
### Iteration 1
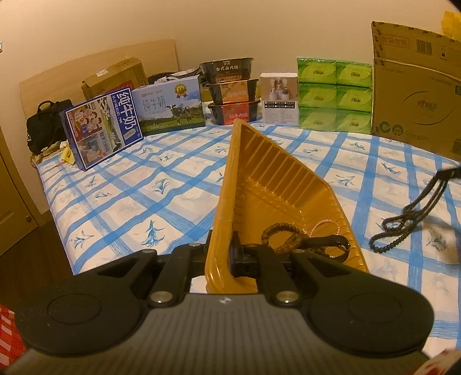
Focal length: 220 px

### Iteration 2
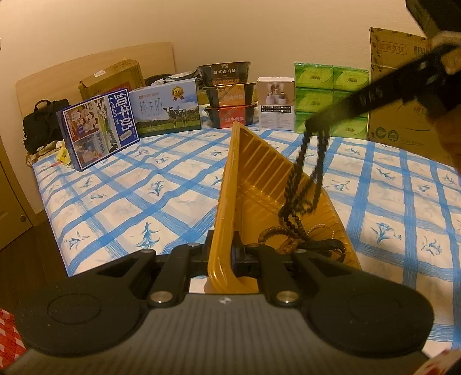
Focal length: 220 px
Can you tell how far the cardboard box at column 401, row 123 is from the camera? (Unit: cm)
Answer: 50.4
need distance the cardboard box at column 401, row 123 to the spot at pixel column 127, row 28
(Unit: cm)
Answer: 183.7
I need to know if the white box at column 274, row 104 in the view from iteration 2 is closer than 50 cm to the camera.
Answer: no
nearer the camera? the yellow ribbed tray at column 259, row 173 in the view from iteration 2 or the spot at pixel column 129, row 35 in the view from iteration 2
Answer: yellow ribbed tray at column 259, row 173 in the view from iteration 2
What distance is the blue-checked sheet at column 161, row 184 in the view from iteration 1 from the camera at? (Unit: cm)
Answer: 48.5
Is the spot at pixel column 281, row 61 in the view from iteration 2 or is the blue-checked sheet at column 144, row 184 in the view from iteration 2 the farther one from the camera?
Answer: spot at pixel column 281, row 61 in the view from iteration 2
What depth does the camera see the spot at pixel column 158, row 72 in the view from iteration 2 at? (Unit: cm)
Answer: 158.3
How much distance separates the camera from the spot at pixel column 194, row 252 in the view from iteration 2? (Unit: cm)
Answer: 10.1
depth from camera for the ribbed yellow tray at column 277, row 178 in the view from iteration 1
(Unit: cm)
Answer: 34.2
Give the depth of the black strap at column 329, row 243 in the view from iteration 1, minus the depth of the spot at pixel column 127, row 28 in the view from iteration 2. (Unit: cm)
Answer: -98.6
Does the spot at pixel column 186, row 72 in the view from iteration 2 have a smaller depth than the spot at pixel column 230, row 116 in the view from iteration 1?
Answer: no
